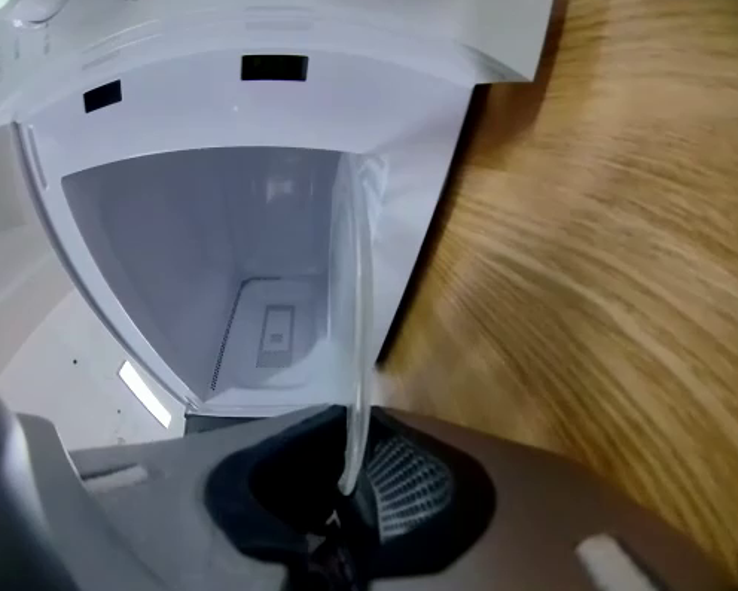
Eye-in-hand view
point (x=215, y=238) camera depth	29.0 centimetres
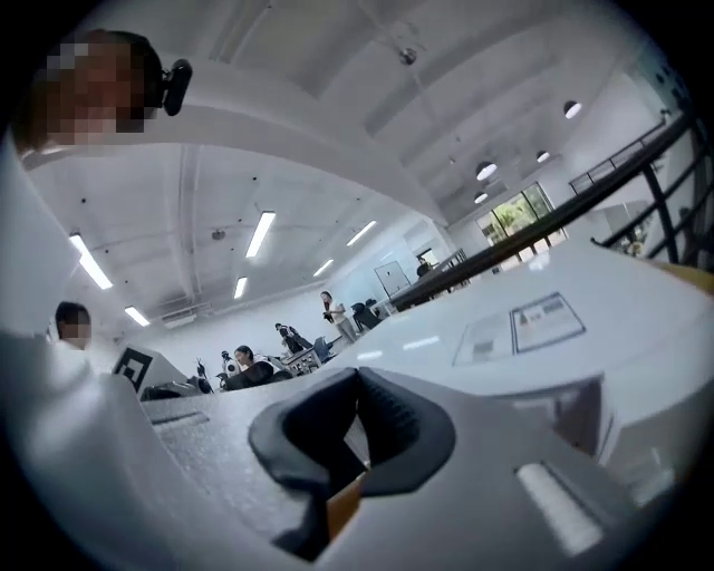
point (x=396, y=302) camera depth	88.0 centimetres
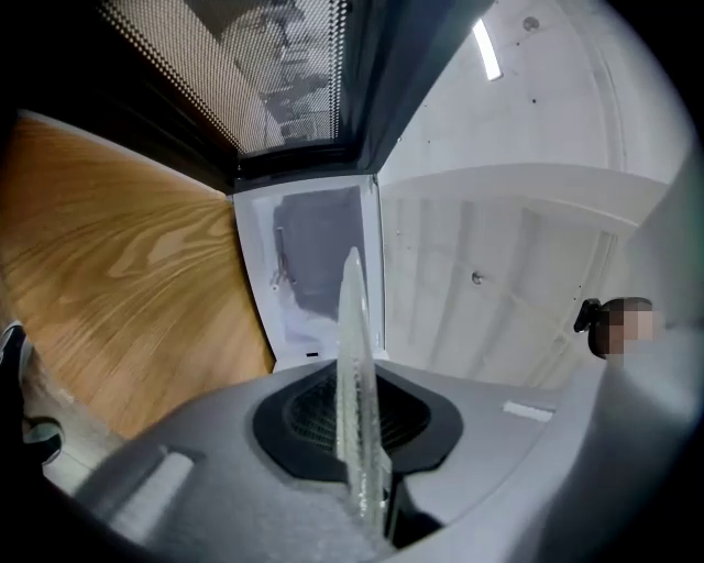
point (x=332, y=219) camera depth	25.5 centimetres
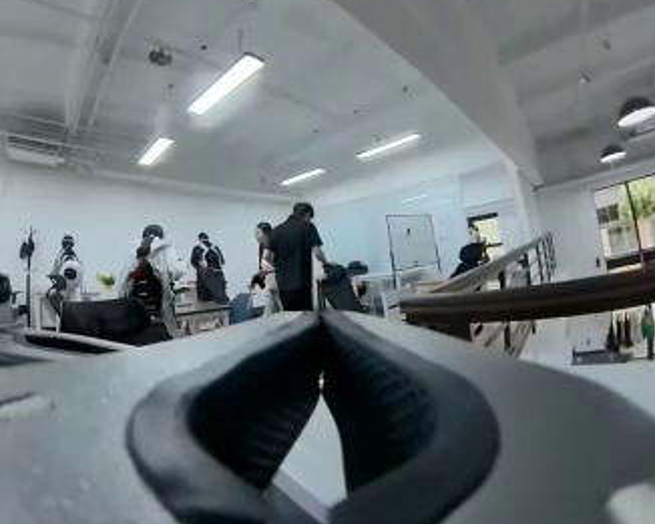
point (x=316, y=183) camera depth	578.6 centimetres
